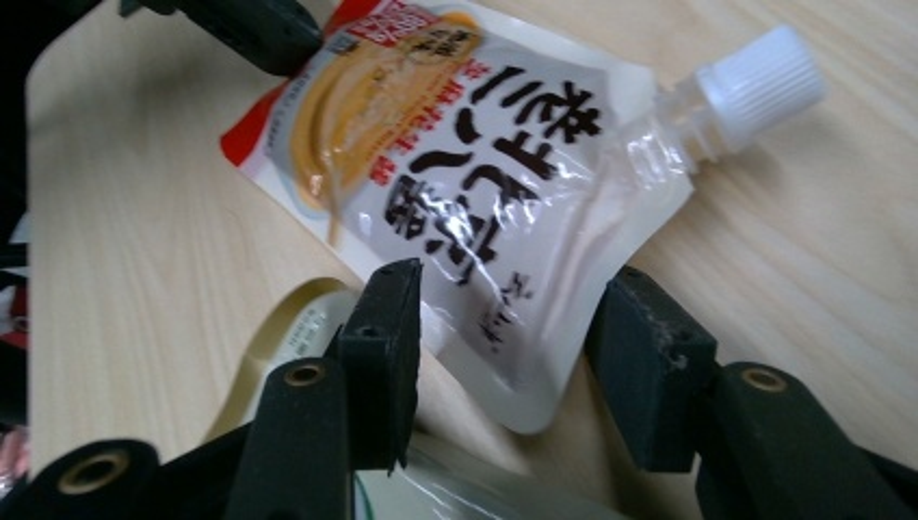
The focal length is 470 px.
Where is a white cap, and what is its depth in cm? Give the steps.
Pixel: (763, 83)
Endpoints: (740, 50), (778, 120)
Apparent size = sqrt((778 - 740)^2 + (120 - 50)^2) = 80 px
True size ≈ 1.7 cm
Depth = focal length * true size / apparent size = 470 * 1.7 / 80 = 10.0 cm
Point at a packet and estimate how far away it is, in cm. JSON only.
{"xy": [483, 152], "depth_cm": 11.6}
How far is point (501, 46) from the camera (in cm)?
13.7
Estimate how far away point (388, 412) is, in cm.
7.1
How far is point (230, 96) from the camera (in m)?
0.197
